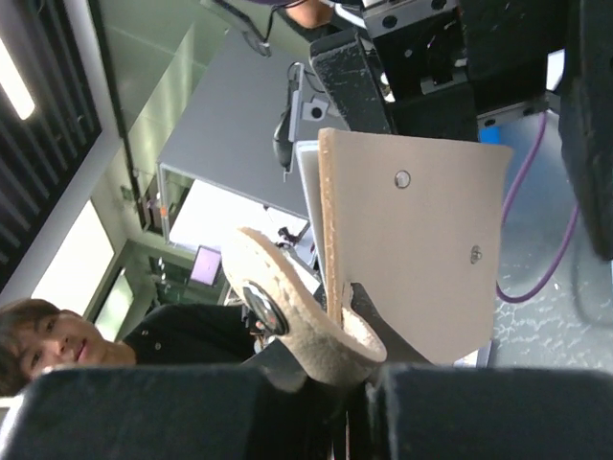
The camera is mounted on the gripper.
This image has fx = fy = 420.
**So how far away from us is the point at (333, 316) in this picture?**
0.11 m

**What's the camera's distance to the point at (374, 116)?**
0.18 m

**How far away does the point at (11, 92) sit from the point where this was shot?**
2.83 m

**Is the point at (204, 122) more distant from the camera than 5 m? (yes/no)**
no

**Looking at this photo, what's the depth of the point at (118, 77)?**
3.66 m

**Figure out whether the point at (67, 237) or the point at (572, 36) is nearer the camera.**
the point at (572, 36)

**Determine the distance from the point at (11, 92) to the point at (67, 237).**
1.50 m

